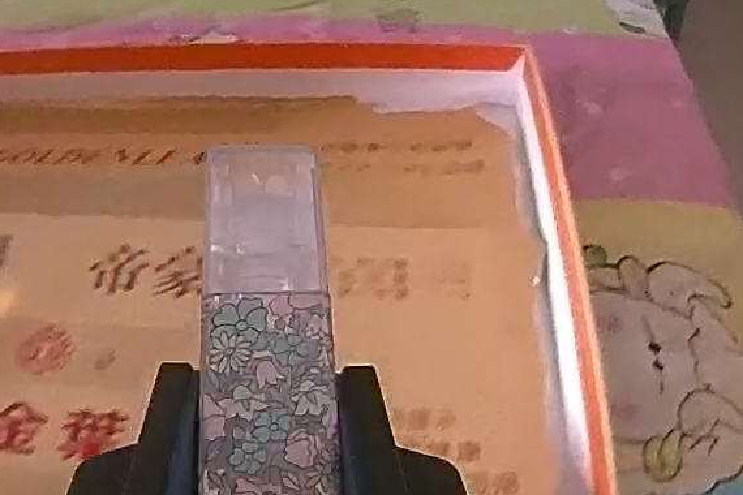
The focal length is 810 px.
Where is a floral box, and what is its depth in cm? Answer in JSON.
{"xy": [270, 409], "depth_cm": 10.8}
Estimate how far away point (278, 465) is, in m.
0.104
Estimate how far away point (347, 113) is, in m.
0.362
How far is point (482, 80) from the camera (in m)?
0.351
